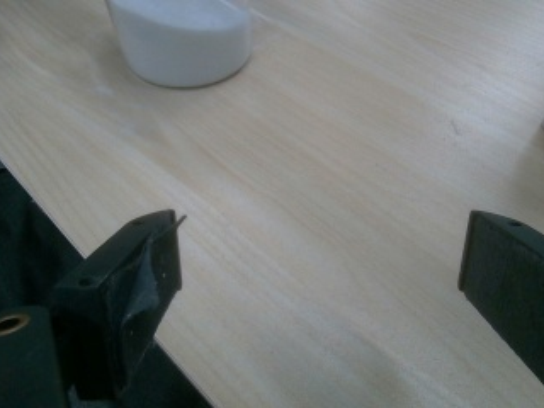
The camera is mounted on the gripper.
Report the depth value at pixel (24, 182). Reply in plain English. The camera is 17.1 cm from pixel (24, 182).
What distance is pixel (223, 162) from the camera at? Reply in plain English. The depth is 17.3 cm.
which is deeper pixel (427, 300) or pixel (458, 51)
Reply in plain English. The more distant is pixel (458, 51).
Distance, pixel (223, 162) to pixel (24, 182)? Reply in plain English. 9.0 cm or so.
